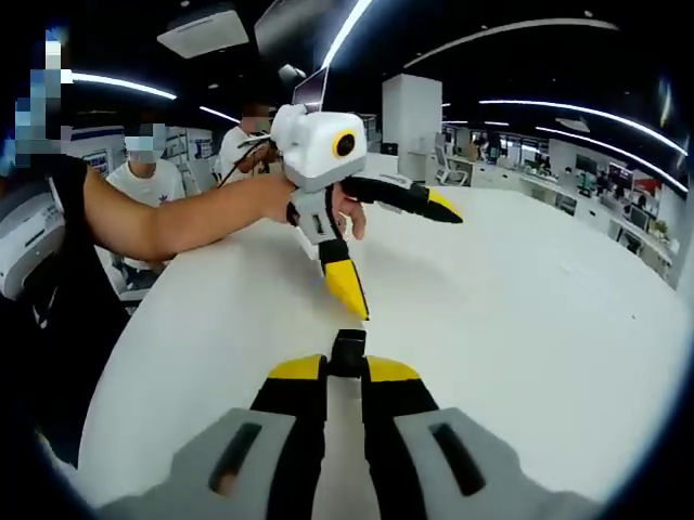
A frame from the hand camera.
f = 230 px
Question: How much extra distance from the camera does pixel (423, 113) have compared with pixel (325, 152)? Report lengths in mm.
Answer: 3602

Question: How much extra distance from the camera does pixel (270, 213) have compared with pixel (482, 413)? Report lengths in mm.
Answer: 181

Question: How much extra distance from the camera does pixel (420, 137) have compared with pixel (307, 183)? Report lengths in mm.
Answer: 3787

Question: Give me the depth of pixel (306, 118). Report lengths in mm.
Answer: 181

